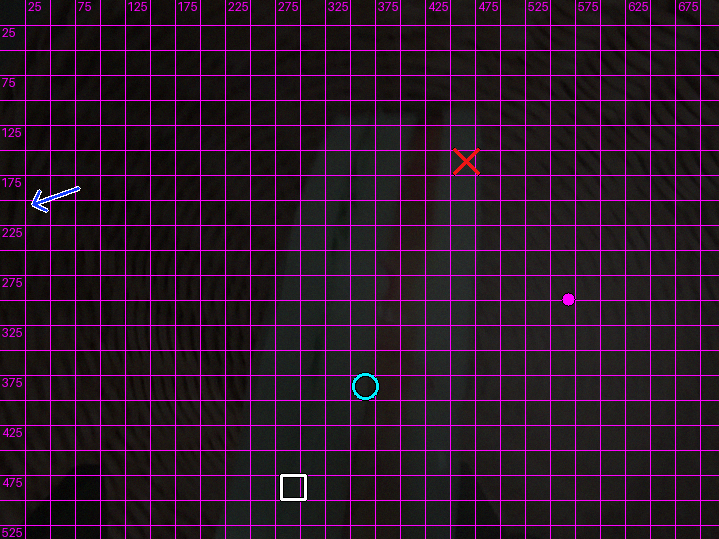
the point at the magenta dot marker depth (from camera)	8 inches
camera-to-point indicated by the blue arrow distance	7 inches
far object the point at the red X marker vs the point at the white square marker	The point at the red X marker
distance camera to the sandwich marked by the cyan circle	5 inches
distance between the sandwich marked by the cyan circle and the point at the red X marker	3 inches
